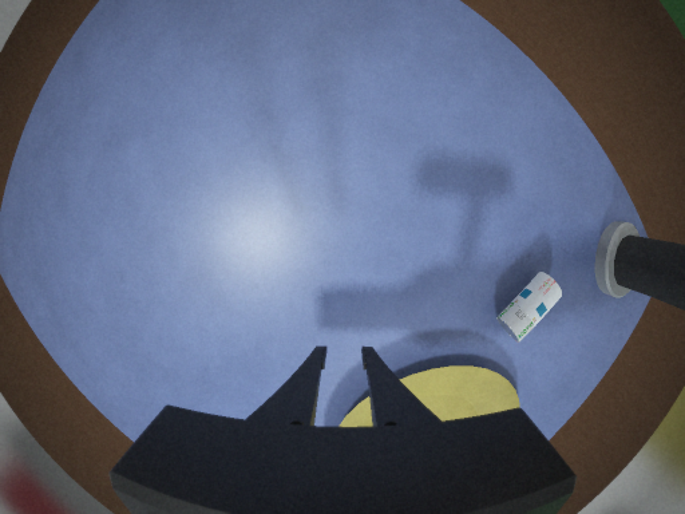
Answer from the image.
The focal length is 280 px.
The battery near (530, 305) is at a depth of twenty-one centimetres.
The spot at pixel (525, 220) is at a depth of twenty-two centimetres.
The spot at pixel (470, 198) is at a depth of twenty-two centimetres.
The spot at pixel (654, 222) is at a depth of one hundred eight centimetres.
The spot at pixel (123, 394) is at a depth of twenty-six centimetres.
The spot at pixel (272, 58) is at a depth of twenty centimetres.
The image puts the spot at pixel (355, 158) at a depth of twenty-two centimetres.
